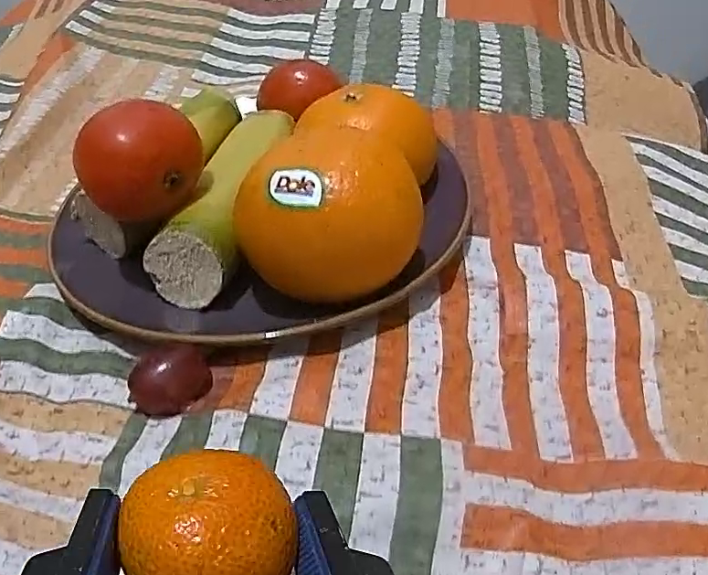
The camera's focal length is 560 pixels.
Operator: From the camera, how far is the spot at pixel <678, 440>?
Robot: 18 cm
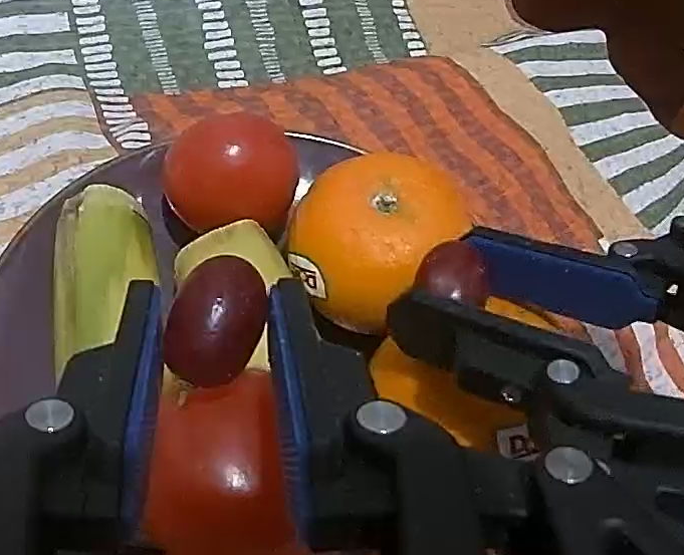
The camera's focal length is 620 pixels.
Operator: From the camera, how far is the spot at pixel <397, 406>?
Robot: 9 cm
